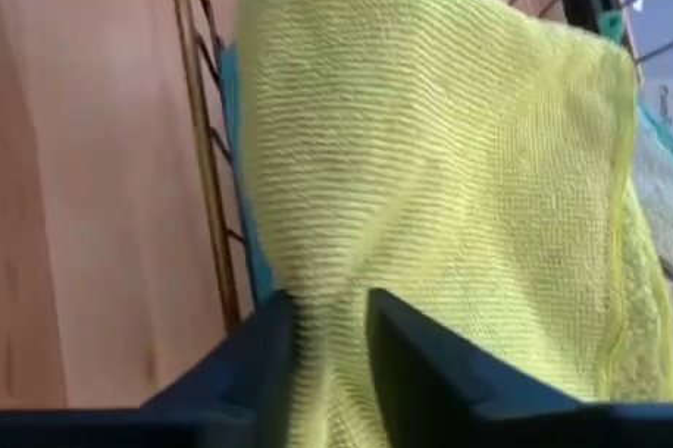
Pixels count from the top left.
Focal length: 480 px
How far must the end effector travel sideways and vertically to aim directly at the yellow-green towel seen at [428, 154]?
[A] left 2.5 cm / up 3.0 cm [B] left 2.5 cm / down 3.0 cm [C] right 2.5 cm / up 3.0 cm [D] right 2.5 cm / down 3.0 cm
C
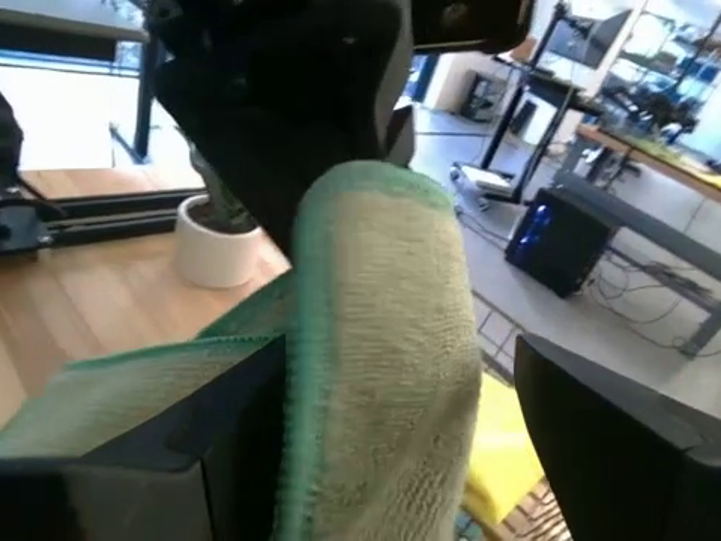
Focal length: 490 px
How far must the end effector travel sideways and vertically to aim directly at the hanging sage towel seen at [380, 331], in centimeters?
left 0.8 cm / up 1.4 cm
